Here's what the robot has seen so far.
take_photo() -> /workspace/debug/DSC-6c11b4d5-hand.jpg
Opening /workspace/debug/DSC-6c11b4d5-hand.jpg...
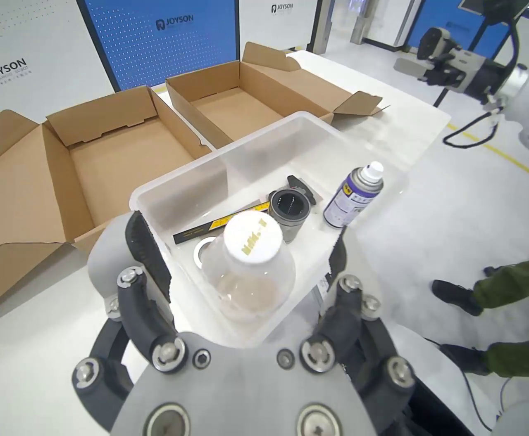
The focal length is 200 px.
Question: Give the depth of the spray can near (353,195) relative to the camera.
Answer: Estimated at 25.1 centimetres.

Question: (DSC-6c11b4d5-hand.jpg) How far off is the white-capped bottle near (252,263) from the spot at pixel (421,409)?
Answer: Straight line: 81.9 centimetres.

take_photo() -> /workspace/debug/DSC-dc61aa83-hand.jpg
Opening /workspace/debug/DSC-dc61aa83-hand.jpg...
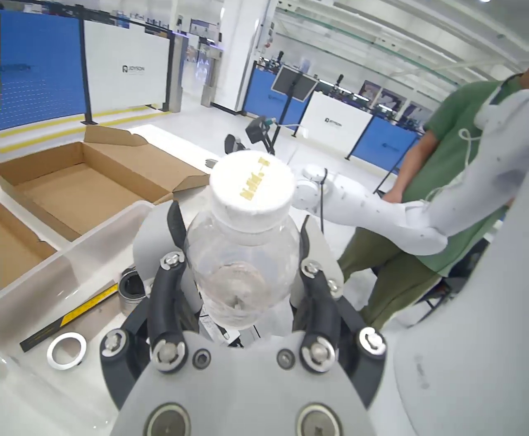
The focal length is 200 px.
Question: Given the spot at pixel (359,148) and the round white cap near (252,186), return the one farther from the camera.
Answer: The spot at pixel (359,148) is the more distant one.

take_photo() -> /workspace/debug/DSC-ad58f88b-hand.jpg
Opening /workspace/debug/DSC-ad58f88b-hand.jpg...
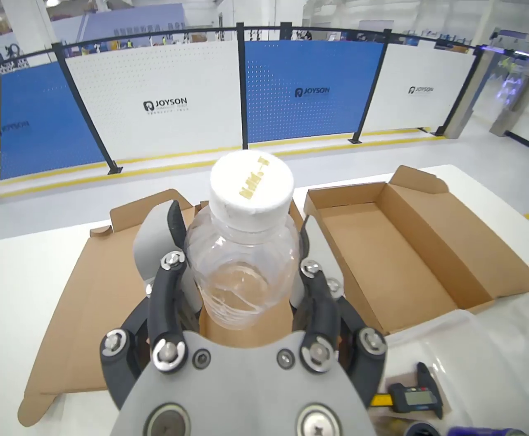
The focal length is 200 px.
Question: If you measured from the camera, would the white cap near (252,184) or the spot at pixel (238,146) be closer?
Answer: The white cap near (252,184), I think.

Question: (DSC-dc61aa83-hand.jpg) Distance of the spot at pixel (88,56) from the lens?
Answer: It's 202.7 centimetres away.

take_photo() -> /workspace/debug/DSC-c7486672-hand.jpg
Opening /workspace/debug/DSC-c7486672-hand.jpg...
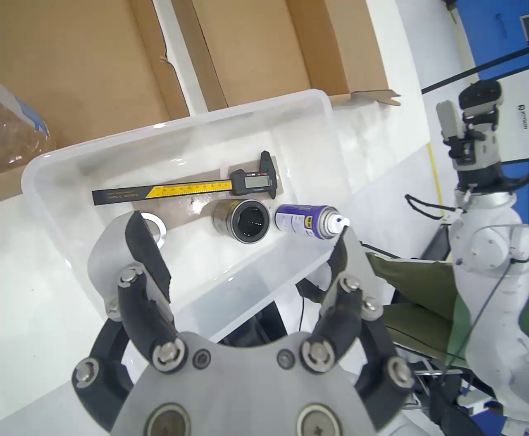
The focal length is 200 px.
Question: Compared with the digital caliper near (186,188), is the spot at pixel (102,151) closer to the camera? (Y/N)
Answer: Y.

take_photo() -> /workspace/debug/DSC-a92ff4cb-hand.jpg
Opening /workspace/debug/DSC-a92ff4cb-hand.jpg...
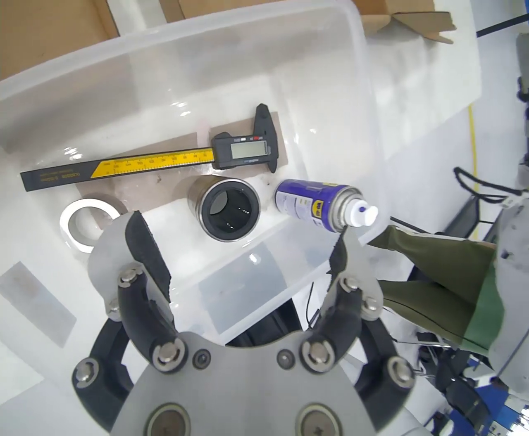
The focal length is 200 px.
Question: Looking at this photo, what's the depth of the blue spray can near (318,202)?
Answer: It's roughly 17.8 centimetres from the lens.

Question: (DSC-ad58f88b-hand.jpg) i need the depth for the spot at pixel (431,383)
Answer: Roughly 25.3 centimetres.

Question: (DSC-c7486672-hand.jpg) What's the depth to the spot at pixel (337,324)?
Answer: Maybe 7.2 centimetres.

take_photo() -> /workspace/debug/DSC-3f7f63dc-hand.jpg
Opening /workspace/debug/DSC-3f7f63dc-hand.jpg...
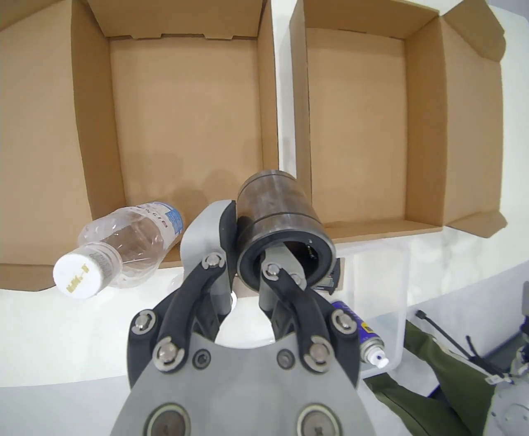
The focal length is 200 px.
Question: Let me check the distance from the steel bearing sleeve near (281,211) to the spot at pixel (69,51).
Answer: approx 28.5 centimetres

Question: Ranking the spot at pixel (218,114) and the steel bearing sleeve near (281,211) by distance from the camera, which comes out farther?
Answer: That's the spot at pixel (218,114).

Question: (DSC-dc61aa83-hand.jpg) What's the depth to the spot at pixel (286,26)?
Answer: I'd say 424.7 centimetres.

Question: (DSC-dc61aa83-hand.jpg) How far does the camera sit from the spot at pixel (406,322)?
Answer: 139.1 centimetres.

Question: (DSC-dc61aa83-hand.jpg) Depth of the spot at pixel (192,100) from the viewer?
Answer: The camera is 465.3 centimetres from the spot at pixel (192,100).

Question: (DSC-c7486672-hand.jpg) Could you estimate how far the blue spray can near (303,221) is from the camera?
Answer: 25.9 centimetres from the camera.

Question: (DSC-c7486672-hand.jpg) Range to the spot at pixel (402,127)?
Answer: Approximately 49.6 centimetres.

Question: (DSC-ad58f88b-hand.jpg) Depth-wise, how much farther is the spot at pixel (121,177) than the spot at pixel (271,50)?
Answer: The spot at pixel (121,177) is 32.9 centimetres farther back.

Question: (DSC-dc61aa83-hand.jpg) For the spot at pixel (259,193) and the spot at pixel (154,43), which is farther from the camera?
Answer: My answer is the spot at pixel (154,43).

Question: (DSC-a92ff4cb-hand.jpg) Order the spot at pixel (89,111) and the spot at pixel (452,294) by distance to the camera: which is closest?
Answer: The spot at pixel (89,111) is closest.

